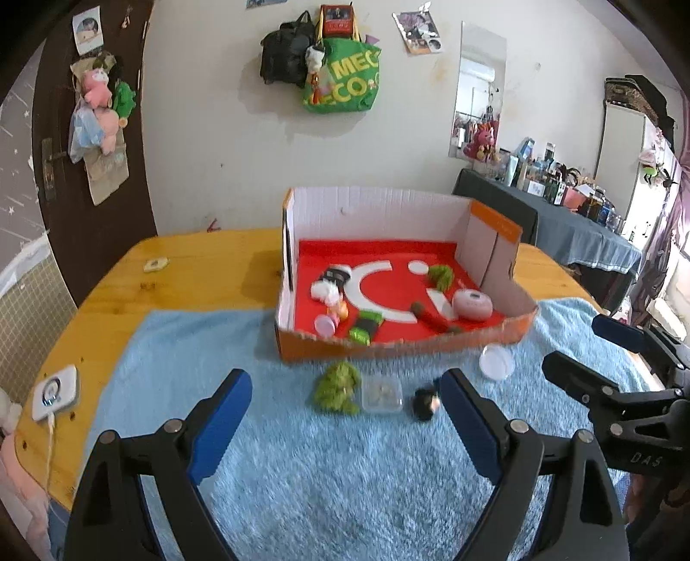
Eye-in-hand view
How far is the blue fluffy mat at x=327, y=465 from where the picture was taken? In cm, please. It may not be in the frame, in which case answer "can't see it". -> 17 centimeters
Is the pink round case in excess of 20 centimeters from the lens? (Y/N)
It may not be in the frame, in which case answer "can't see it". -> Y
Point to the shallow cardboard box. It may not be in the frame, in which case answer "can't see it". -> x=400, y=276
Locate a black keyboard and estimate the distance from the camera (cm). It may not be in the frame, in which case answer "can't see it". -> can't see it
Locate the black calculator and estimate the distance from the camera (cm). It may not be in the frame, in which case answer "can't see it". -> can't see it
